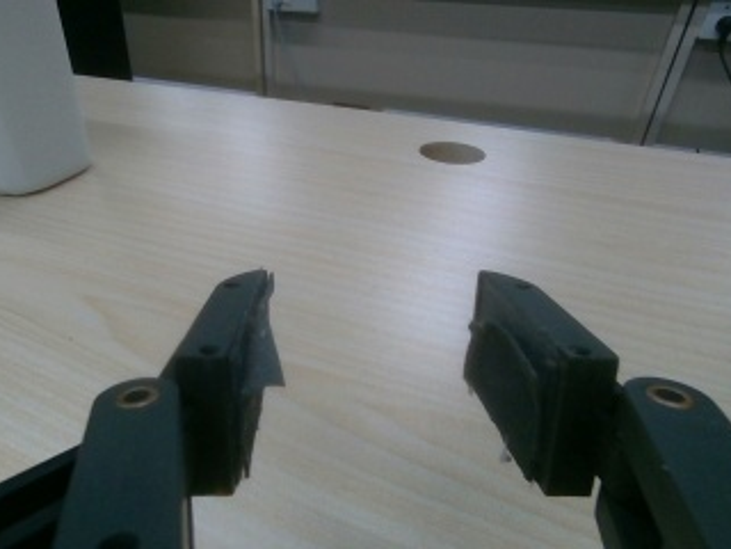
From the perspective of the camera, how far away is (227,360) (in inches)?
2.76

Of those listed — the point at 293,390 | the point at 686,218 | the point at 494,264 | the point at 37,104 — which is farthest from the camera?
the point at 686,218

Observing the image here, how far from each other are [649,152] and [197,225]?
0.354 m

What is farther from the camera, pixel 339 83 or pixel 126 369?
pixel 339 83

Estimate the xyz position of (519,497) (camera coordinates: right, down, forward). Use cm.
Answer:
(4.5, 6.5, 14.8)

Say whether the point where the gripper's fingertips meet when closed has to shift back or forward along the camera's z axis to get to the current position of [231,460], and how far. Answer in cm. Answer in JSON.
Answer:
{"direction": "back", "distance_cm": 3.9}

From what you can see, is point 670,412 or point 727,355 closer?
point 670,412

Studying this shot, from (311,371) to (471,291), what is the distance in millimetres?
89

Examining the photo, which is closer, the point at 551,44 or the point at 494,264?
the point at 494,264

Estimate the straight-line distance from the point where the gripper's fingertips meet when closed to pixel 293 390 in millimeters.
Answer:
77

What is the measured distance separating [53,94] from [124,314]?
17.1cm

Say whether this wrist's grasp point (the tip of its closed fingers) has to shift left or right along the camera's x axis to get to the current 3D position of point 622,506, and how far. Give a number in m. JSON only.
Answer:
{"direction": "right", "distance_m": 0.035}

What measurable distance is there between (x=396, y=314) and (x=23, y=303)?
16.3 centimetres

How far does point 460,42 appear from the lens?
1.443 m

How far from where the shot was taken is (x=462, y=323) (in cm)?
21.4

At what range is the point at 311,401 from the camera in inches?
6.78

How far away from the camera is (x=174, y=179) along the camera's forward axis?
1.052ft

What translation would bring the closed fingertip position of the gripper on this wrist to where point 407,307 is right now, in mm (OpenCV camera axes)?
(18, 8, 108)

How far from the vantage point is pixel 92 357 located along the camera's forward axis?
18.1 centimetres

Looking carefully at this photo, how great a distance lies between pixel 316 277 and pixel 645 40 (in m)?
1.431

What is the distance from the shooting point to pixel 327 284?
231 mm

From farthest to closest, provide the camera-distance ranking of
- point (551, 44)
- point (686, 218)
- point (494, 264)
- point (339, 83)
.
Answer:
point (339, 83) > point (551, 44) > point (686, 218) > point (494, 264)

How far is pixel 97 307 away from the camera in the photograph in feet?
0.676

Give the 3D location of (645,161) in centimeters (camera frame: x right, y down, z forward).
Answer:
(21.1, -8.6, 39.3)

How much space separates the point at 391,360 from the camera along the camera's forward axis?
19.3 cm

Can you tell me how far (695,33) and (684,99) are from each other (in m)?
0.161

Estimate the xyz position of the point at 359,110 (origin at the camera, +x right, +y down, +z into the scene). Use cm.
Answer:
(-0.6, -15.3, 46.7)
